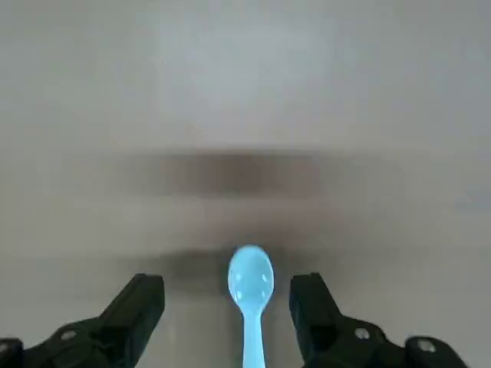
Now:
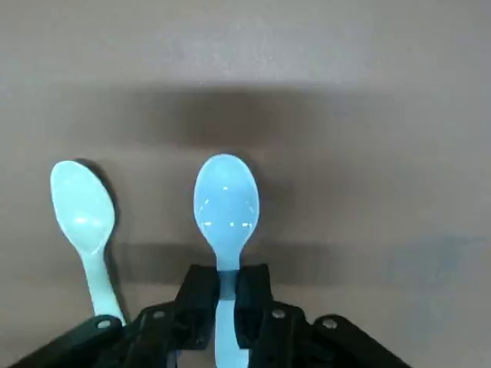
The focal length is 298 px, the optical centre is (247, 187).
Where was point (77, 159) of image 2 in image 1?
out of view
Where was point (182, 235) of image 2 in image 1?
out of view
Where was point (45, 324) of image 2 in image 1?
out of view
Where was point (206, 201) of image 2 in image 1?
moved
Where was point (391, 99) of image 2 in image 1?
out of view
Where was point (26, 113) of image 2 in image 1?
out of view
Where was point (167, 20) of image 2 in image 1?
out of view
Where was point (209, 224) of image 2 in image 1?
moved
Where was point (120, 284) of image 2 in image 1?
out of view
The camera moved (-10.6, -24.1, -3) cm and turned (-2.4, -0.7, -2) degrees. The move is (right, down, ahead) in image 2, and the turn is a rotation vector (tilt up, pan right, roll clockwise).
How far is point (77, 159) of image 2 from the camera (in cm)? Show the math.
In image 1: out of view, so can't triangulate
Estimated depth: about 16.4 cm
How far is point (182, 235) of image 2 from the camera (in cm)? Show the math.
In image 1: out of view, so can't triangulate
Estimated depth: about 17.5 cm
